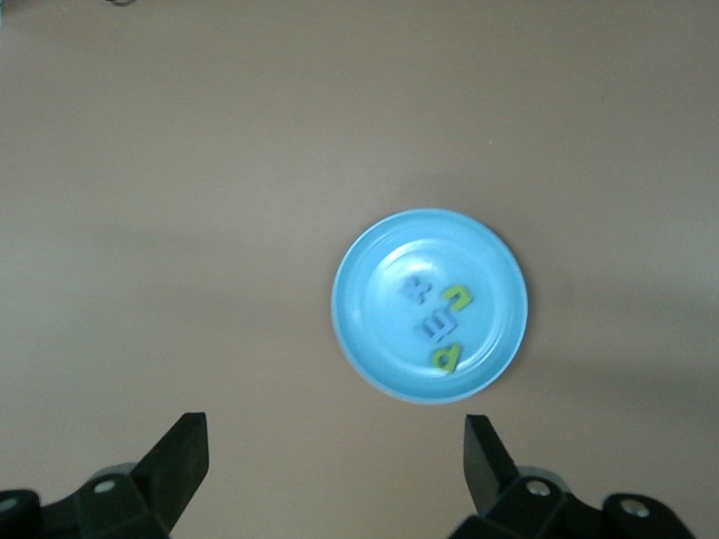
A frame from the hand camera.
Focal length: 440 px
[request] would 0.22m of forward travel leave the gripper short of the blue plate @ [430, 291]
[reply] yes
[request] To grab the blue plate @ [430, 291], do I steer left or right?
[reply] right
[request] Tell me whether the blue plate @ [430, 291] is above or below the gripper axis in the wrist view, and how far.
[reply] up by 0.018m
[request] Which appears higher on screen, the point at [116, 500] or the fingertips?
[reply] the fingertips
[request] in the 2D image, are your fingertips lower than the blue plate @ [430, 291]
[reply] yes
